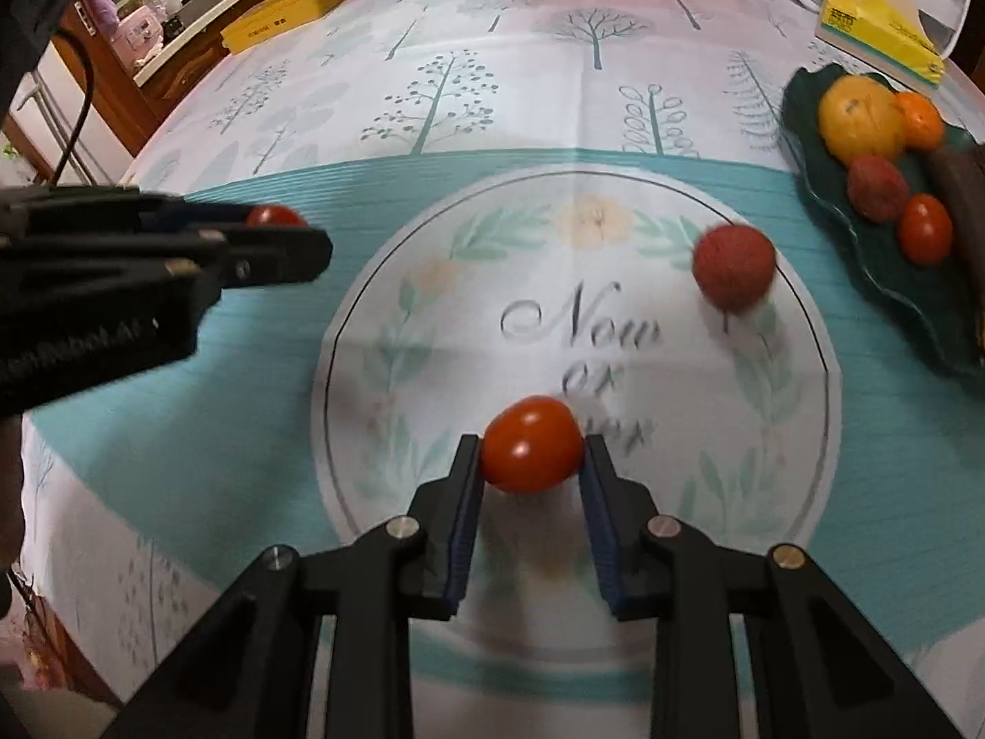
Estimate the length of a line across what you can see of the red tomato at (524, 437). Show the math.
Physical size ≈ 2.4 cm
Opposite edges: (509, 407), (549, 487)
Apparent size = √((549 - 509)² + (487 - 407)²) = 89 px
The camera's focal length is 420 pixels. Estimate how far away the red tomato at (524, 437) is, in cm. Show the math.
Depth = focal length · physical size / apparent size = 420 · 2.4 / 89 = 11.3 cm
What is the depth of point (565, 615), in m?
0.108
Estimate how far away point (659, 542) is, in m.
0.070
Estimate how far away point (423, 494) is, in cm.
9.0
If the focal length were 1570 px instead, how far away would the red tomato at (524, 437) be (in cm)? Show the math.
Depth = focal length · physical size / apparent size = 1570 · 2.4 / 89 = 42.3 cm
